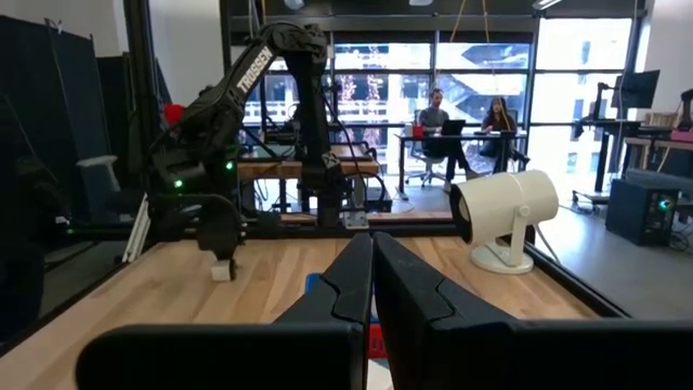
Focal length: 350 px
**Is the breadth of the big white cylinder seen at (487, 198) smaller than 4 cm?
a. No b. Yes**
a.

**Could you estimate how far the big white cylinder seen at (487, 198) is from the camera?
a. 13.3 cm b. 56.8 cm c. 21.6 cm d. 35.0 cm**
b.

